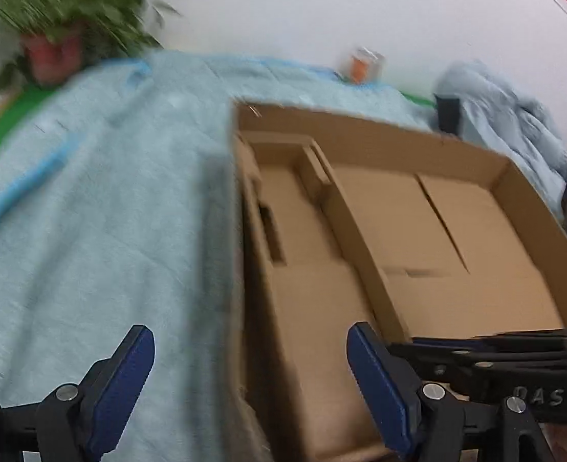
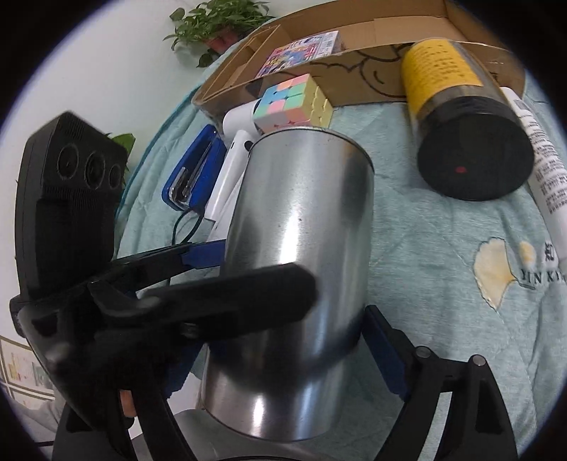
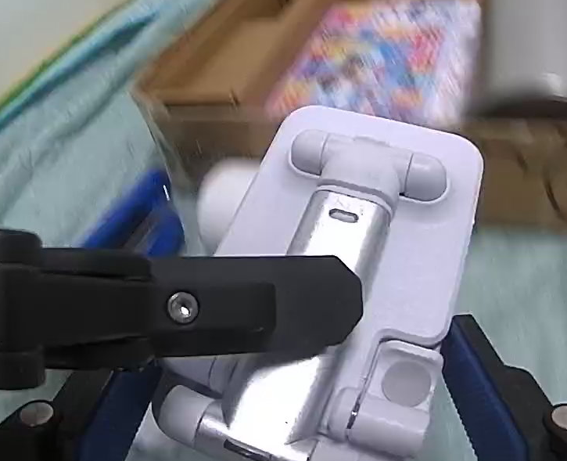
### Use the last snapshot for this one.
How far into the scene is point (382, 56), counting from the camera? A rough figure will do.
Approx. 301 mm

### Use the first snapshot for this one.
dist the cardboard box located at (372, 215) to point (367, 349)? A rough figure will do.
Approx. 256 mm

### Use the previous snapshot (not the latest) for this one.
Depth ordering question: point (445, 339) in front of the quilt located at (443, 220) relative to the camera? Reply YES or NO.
YES

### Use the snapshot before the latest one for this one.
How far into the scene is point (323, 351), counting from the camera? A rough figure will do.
Approx. 78 mm

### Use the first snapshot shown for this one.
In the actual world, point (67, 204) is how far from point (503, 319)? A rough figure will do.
Approx. 442 mm

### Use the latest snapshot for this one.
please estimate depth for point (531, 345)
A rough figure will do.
Approx. 185 mm

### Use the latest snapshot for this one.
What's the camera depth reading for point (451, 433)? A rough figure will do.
Approx. 173 mm

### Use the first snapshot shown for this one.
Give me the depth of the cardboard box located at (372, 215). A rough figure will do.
Approx. 332 mm

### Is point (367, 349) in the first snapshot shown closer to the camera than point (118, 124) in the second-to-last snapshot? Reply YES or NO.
YES

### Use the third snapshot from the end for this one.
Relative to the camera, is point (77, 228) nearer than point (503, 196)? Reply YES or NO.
YES

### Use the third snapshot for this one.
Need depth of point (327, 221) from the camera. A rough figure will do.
Approx. 121 mm

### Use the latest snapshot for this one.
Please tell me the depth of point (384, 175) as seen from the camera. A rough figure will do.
Approx. 125 mm

